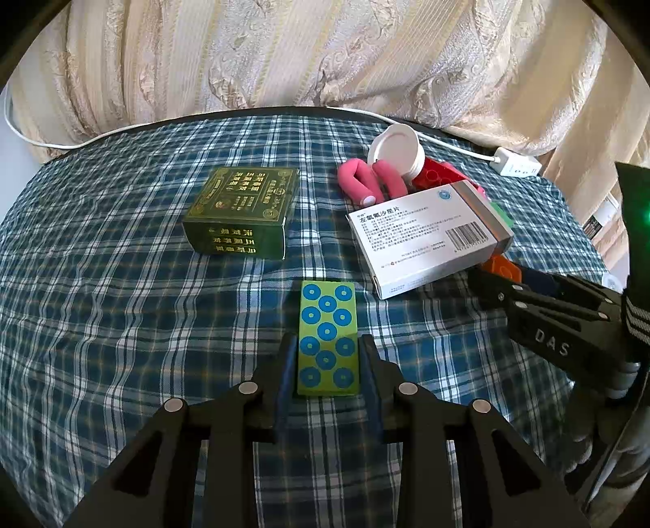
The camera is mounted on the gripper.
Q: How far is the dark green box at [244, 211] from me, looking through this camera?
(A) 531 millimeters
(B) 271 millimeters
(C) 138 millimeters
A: C
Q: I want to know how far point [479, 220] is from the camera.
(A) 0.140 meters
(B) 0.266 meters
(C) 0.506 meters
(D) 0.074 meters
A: A
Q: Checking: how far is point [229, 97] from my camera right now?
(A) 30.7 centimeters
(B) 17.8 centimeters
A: A
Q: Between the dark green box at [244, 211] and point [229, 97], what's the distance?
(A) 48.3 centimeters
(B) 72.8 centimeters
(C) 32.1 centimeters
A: C
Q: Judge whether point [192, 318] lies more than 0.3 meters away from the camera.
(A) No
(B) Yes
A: A
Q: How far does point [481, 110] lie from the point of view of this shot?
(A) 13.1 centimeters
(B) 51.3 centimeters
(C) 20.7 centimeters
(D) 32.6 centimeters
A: D
